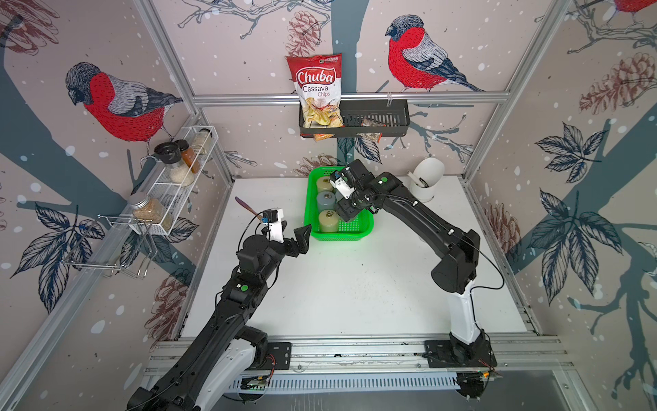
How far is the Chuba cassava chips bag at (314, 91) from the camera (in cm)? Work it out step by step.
Opposite edges: (313, 55), (316, 127)
Physical size ≈ 23.2 cm
Size in pixels = √((316 − 313)² + (127 − 55)²) = 72 px
Focal length ≈ 250 px
Depth = focal length × physical size / size in pixels = 250 × 23.2 / 72 = 80.6 cm
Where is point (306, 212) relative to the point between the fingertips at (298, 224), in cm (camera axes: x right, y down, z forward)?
-0.3, -2.2, 21.8
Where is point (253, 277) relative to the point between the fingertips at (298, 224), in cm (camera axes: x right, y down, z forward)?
-7.7, 10.4, -18.1
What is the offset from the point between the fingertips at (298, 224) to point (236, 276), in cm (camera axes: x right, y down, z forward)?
-12.3, 10.7, -16.6
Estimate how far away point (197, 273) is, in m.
0.97
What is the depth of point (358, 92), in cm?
96.4
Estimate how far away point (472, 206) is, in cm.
113.5
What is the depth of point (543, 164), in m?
0.81
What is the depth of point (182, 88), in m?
0.89
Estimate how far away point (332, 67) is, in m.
0.82
